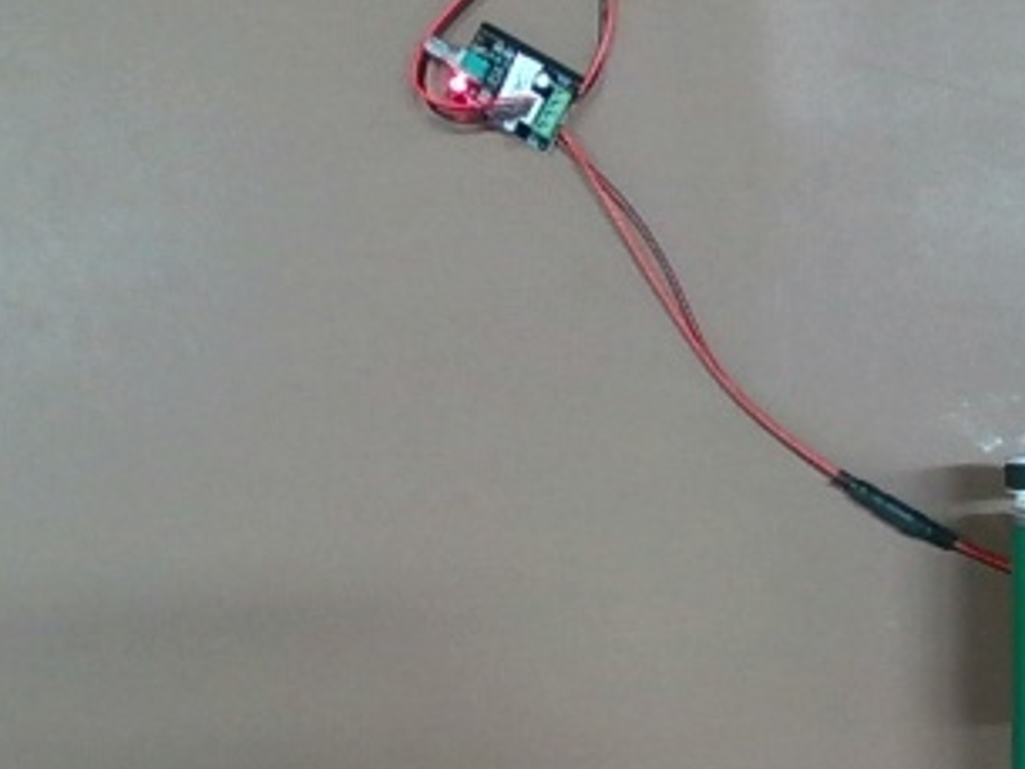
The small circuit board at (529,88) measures 3.4 cm across.
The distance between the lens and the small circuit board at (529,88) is 54.4 cm.
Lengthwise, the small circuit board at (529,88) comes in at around 5.1 cm.
